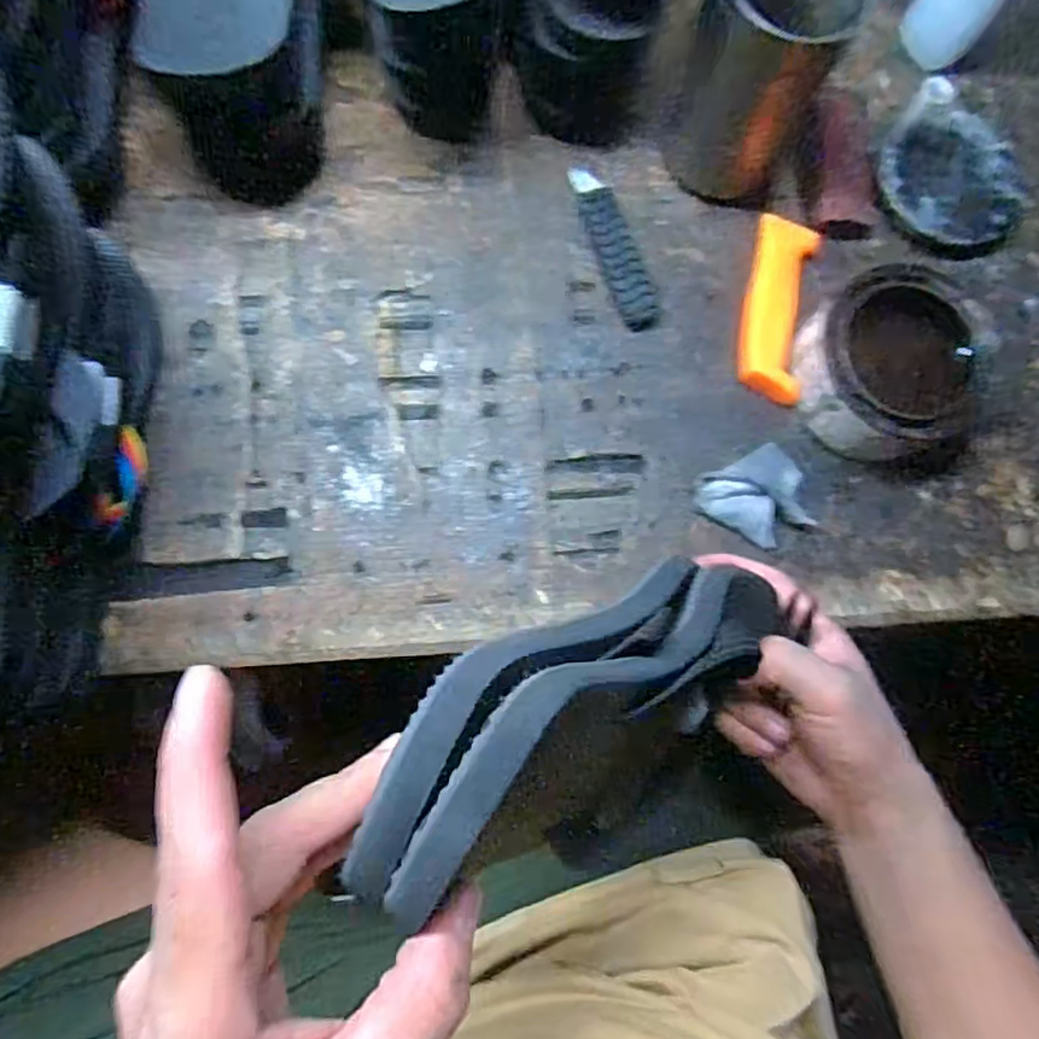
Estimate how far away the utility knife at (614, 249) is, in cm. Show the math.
Edge pixels: (578, 167), (648, 328)
Physical size across the view ≈ 11.0 cm
Apparent size = √((648 - 578)² + (328 - 167)²) = 176 px
Focal length ≈ 720 px
Distance from the camera = focal length × physical size / apparent size = 720 × 11.0 / 176 = 45.0 cm
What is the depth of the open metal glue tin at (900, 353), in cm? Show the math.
Edge pixels: (890, 263), (890, 465)
Physical size across the view ≈ 12.2 cm
Apparent size = 465 - 263 = 202 px
Distance from the camera = focal length × physical size / apparent size = 720 × 12.2 / 202 = 43.5 cm
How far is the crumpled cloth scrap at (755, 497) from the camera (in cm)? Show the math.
Edge pixels: (699, 513), (796, 464)
Physical size across the view ≈ 6.5 cm
Apparent size = √((796 - 699)² + (513 - 464)²) = 109 px
Distance from the camera = focal length × physical size / apparent size = 720 × 6.5 / 109 = 42.9 cm
